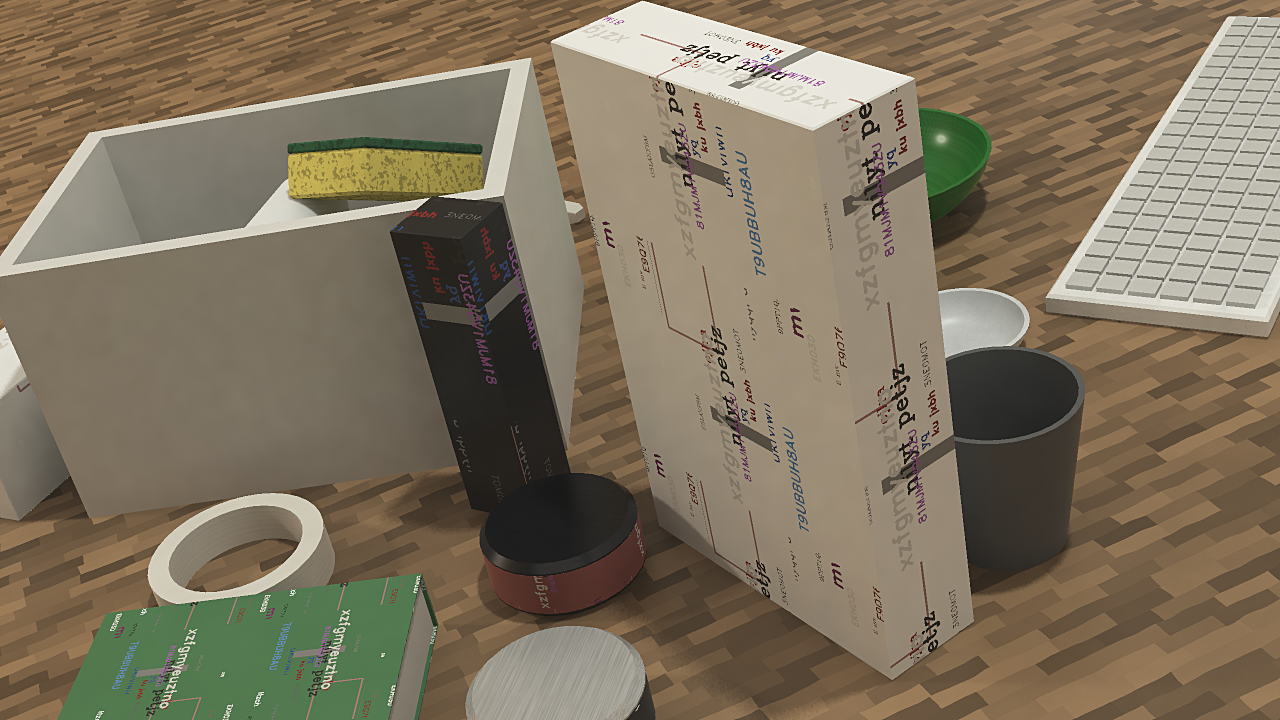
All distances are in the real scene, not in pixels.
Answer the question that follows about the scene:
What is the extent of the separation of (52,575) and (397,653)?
0.944ft

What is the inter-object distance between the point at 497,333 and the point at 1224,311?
420mm

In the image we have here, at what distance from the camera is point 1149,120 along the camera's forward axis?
1.231m

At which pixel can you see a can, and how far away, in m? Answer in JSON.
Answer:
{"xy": [563, 544], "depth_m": 0.871}

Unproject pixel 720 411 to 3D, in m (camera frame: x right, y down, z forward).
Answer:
(0.038, 0.025, 0.810)

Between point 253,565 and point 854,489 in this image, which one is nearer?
point 854,489

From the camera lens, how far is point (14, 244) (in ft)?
3.242

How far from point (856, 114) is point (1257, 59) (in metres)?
0.704

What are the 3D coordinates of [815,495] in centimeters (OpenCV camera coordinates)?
(8.0, 6.2, 77.2)

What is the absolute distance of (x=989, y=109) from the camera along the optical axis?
1.297 metres

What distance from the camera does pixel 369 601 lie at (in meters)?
0.860

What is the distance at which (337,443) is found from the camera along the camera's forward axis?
1008mm

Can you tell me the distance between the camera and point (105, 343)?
0.975 m

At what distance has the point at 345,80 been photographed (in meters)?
1.613

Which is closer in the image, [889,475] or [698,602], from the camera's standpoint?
[889,475]

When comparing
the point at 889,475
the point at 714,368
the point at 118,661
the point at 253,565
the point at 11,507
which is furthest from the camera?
the point at 11,507

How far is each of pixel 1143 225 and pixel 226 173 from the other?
595 millimetres

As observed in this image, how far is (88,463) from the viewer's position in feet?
3.346
